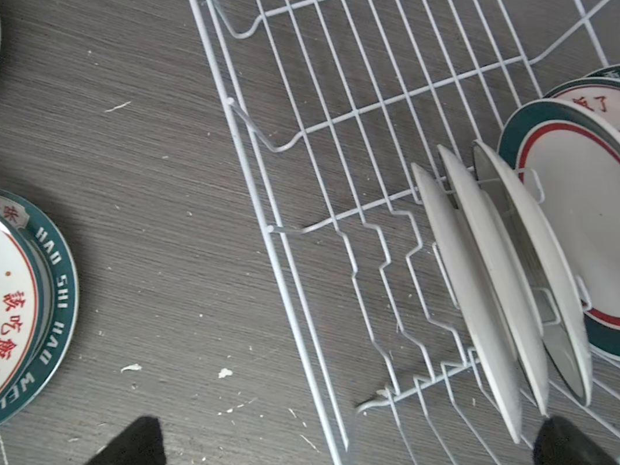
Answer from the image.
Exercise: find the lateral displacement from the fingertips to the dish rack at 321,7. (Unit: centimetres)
Left 4.0 cm
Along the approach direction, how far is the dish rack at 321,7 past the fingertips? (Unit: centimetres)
Roughly 37.0 cm
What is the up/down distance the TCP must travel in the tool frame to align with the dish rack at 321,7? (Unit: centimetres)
Up 8.4 cm
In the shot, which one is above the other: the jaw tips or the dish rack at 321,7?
The dish rack at 321,7
